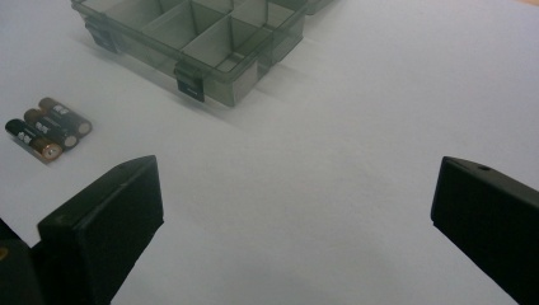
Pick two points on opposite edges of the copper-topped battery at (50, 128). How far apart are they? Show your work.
True size ≈ 4.9 cm
Edges: (27, 112), (75, 145)
Size in pixels = √((75 - 27)² + (145 - 112)²) = 58 px
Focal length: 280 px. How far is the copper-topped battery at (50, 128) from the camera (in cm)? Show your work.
Distance from the camera = focal length × true size / size in pixels = 280 × 4.9 / 58 = 23.7 cm
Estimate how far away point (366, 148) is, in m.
0.23
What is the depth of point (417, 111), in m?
0.25
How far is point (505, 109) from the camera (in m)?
0.25
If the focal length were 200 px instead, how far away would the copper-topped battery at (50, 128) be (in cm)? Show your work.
Distance from the camera = focal length × true size / size in pixels = 200 × 4.9 / 58 = 16.9 cm
